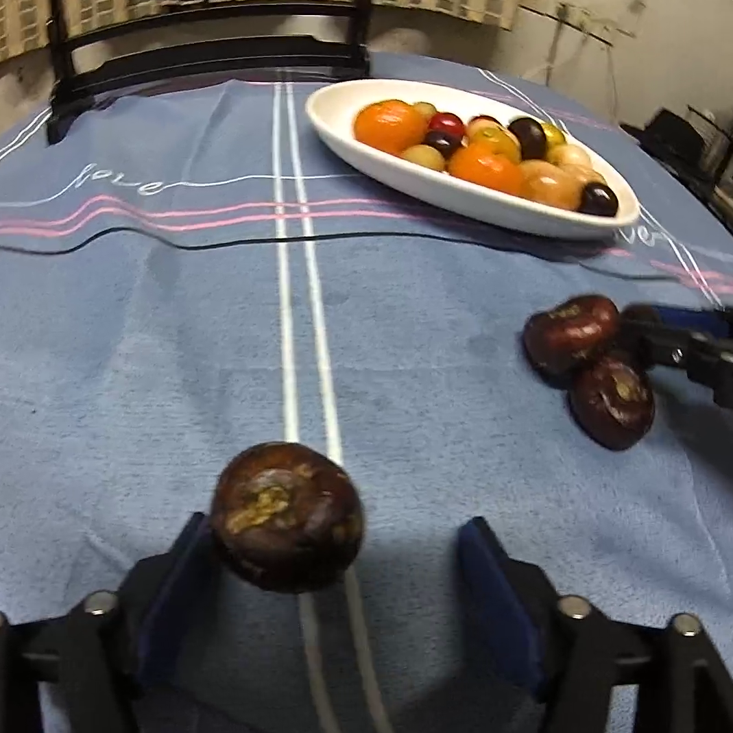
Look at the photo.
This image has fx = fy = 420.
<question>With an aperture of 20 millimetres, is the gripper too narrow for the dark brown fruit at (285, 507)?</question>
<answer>Yep.</answer>
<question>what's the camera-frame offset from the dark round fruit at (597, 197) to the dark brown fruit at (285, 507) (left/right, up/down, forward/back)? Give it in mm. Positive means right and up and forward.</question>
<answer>(-179, -161, -102)</answer>
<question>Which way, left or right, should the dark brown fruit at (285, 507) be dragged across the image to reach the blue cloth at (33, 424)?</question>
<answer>left</answer>
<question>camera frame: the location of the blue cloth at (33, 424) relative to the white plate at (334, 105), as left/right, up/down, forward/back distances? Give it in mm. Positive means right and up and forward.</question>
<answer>(-111, -244, -139)</answer>
